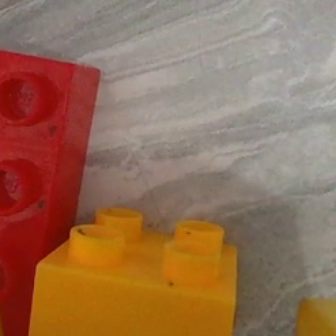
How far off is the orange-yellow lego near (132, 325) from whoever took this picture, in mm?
84 mm
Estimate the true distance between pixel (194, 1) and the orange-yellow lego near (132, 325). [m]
0.063 m
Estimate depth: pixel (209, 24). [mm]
106 mm
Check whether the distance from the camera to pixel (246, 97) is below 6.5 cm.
no
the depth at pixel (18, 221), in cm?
9.6 cm
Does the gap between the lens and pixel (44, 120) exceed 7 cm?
yes
